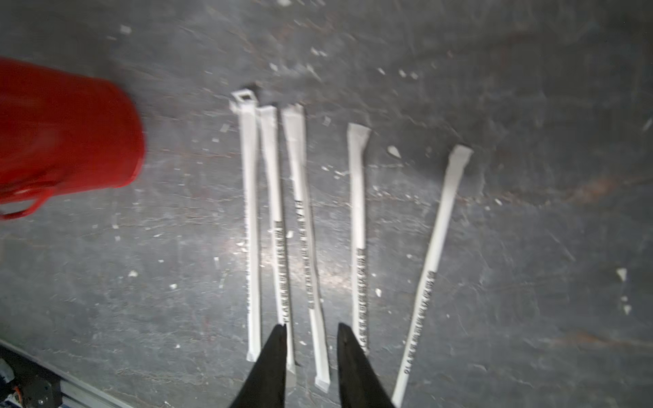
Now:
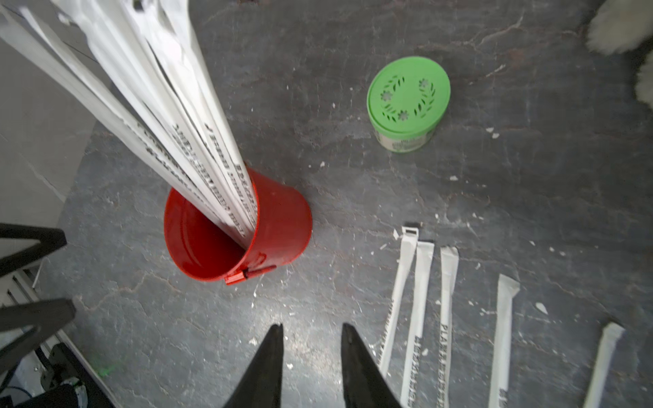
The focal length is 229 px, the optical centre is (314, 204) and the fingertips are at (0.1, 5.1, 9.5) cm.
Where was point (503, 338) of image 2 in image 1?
[355, 197]
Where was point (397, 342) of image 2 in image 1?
[261, 232]
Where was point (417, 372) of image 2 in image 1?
[283, 256]
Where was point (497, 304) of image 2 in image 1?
[349, 161]
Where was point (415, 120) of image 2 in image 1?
out of view
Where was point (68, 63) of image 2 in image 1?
out of view
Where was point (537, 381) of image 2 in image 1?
[393, 230]
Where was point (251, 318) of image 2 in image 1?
[121, 252]
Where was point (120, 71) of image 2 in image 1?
out of view
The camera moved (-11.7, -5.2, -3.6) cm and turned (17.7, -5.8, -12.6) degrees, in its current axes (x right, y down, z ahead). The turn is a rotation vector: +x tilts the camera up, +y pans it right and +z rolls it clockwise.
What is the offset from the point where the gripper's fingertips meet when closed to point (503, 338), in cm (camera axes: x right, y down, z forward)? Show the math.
Match in image 1: (355, 197)
Lens distortion: small
Corrected for the turn = (355, 197) rotated by (-17.7, 5.8, 12.6) degrees = (374, 282)
Disparity in x = 374 - 503 = -129 px
Pixels from centre = 374 - 314 = 60 px
Depth = (focal length · move right - pixels from centre · move ahead) / disparity = (229 · (-11.7) - 60 · (-3.6)) / (-129) = (-2679.3 - (-216)) / (-129) = -2463.3 / (-129) = 19.1 cm
Right of the camera ≈ 15.8 cm
Down from the camera ≈ 10.5 cm
From the fingertips = (right, down, depth) - fingertips = (15.8, 10.5, 19.1) - (0.1, 5.1, 9.5) = (15.7, 5.4, 9.6) cm
Is that point where the fingertips would close? no
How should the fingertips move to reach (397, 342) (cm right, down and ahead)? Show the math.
Match in image 1: (261, 232)
Lens distortion: small
Corrected for the turn = (261, 232) rotated by (-17.7, 5.8, 12.6) degrees = (268, 296)
Disparity in x = 268 - 397 = -129 px
Pixels from centre = 268 - 314 = -46 px
Depth = (focal length · move right - pixels from centre · move ahead) / disparity = (229 · (-11.7) - (-46) · (-3.6)) / (-129) = (-2679.3 - 165.6) / (-129) = -2844.9 / (-129) = 22.1 cm
Right of the camera ≈ 8.0 cm
Down from the camera ≈ 12.5 cm
From the fingertips = (right, down, depth) - fingertips = (8.0, 12.5, 22.1) - (0.1, 5.1, 9.5) = (7.9, 7.4, 12.6) cm
Is that point where the fingertips would close? no
